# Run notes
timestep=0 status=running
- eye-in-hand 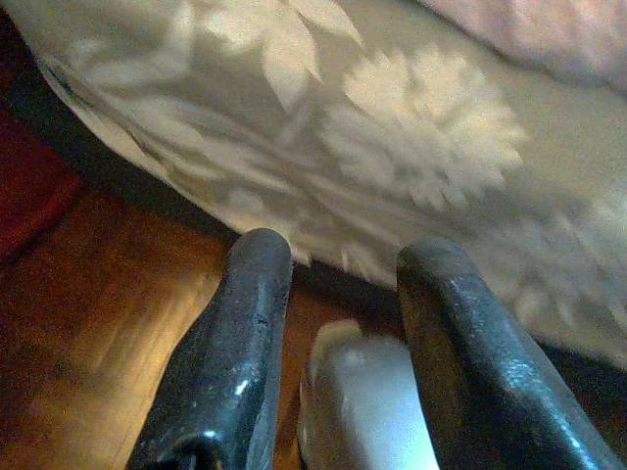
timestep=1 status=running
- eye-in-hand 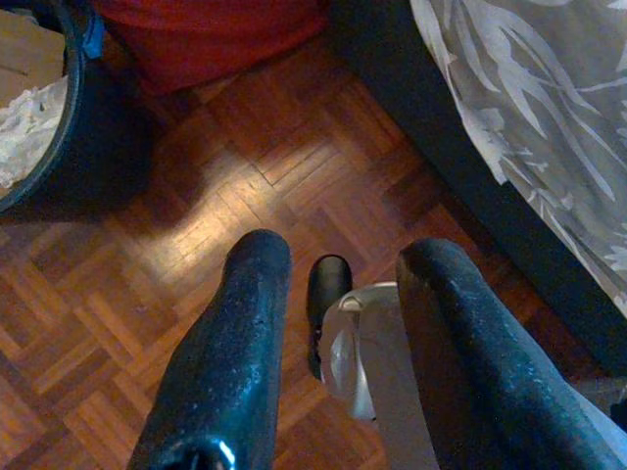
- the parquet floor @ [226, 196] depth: 0.647 meters
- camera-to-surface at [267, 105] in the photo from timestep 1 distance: 0.648 meters
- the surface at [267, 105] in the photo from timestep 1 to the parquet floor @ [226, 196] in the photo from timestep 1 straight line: 0.163 meters
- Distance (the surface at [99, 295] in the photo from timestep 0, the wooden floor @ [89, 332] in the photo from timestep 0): 0.050 meters
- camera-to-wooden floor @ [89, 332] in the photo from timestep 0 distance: 0.533 meters
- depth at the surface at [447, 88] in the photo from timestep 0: 0.213 meters
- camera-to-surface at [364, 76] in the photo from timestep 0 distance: 0.216 meters
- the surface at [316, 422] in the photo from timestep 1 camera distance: 0.650 meters
